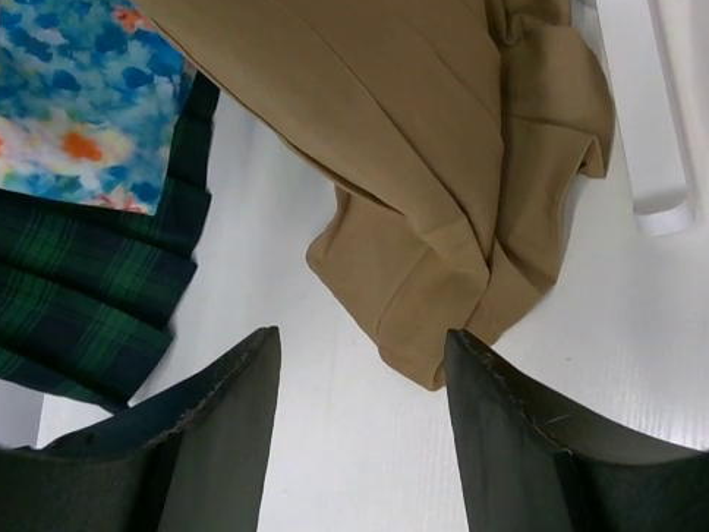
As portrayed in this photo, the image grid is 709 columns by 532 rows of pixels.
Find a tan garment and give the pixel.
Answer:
(372, 74)

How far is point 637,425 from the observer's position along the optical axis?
32.8cm

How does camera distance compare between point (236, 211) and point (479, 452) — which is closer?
point (479, 452)

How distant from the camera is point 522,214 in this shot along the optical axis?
0.36 metres

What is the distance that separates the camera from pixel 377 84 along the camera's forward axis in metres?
0.26

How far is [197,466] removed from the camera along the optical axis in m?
0.08

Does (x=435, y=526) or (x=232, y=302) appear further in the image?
(x=232, y=302)

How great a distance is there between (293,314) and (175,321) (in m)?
0.17

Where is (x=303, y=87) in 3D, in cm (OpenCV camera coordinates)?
(-2.1, -7.4, 23.3)

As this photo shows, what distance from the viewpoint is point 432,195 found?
0.31m

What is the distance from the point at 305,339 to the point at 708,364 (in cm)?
30.4

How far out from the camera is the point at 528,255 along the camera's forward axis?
36.1 centimetres

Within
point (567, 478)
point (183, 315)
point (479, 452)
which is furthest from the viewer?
point (183, 315)

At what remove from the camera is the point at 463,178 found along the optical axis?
12.48 inches

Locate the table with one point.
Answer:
(361,352)

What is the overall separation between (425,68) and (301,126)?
75 millimetres

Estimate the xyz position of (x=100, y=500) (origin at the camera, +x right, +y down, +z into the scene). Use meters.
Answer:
(-0.025, 0.023, 0.054)

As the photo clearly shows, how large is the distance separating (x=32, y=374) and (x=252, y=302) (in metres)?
0.21

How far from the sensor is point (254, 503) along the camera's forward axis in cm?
11.5
